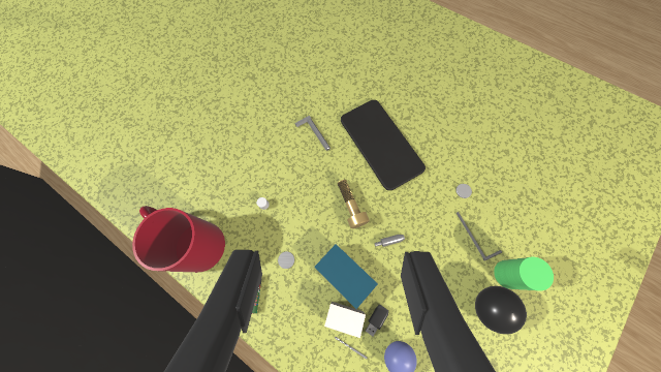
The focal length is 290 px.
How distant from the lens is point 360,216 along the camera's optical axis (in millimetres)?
409

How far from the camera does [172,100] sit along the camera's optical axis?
52.1cm

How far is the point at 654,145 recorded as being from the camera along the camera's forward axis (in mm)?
454

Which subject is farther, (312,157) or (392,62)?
(392,62)

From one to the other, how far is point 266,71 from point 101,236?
1.320m

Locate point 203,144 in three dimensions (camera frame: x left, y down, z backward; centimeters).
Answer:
(21.7, -7.2, -49.0)

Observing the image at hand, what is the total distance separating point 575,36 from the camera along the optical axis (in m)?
1.593

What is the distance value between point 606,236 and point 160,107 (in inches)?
29.40

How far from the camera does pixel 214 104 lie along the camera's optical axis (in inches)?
20.23

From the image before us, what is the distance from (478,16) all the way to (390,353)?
6.390 feet

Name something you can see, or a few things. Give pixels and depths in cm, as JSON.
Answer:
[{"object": "bolt", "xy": [352, 207], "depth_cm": 42.1}, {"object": "USB stick", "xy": [377, 319], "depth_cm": 38.7}, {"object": "block", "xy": [346, 276], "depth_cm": 38.0}, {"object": "ball", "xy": [400, 358], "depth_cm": 34.5}, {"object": "plug", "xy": [390, 240], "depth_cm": 41.5}, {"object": "coin", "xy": [286, 259], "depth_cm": 42.2}]

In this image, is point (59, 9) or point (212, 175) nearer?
point (212, 175)

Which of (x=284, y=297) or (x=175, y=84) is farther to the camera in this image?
(x=175, y=84)

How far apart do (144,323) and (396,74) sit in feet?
3.544

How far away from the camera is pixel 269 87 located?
52.0 cm

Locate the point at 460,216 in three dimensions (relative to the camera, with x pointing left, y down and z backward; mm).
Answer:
(-195, 46, -429)

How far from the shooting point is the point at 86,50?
1.860 ft

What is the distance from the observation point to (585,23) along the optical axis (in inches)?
63.70
